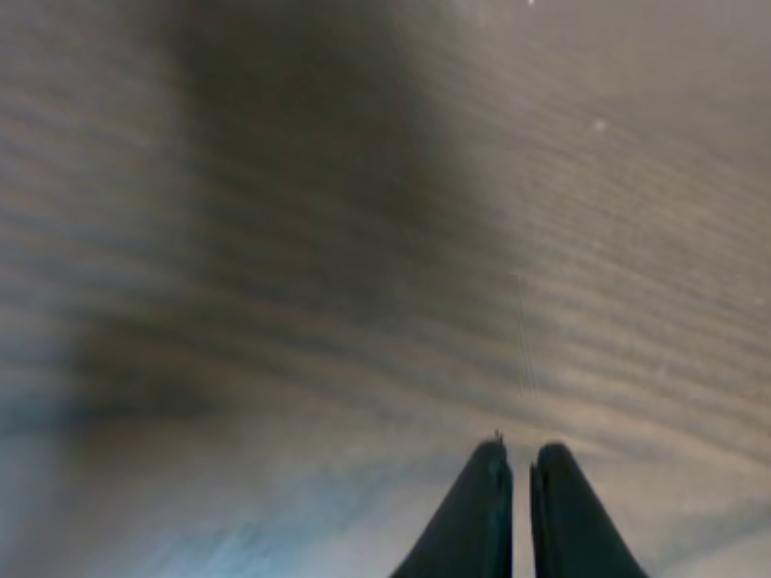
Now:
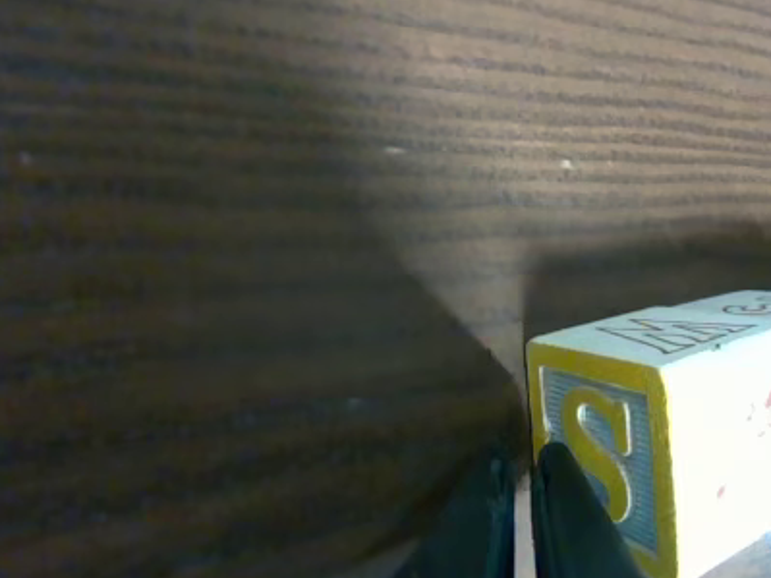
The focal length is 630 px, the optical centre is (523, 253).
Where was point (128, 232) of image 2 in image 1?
[615, 278]
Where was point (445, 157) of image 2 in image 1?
[713, 283]
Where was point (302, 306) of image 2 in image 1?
[656, 325]
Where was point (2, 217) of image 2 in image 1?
[587, 261]
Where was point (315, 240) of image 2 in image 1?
[665, 301]
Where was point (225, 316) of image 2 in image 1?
[633, 319]
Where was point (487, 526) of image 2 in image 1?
on the gripper
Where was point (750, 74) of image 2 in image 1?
out of view
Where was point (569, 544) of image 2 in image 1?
on the gripper
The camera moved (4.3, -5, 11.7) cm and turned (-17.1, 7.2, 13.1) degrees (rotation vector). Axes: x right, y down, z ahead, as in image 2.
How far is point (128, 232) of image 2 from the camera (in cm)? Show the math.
In image 1: (615, 278)
Lens distortion: small
Without the rotation = (615, 278) rotated by (17.1, -7.2, -13.1) degrees = (519, 75)
Shift in x = 519 - 128 = 391 px
Pixels from centre = 519 - 523 = -4 px
Depth = (focal length * move right - pixels from centre * move ahead) / shift = (630 * 4.3 - (-4) * 11.7) / 391 = (2709 - (-46.8)) / 391 = 2755.8 / 391 = 7.0 cm
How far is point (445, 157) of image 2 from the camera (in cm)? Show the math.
In image 1: (713, 283)
Lens distortion: small
Without the rotation = (713, 283) rotated by (17.1, -7.2, -13.1) degrees = (615, 59)
Shift in x = 615 - 445 = 170 px
Pixels from centre = 615 - 523 = 92 px
Depth = (focal length * move right - pixels from centre * move ahead) / shift = (630 * 4.3 - 92 * 11.7) / 170 = (2709 - 1076.4) / 170 = 1632.6 / 170 = 9.6 cm
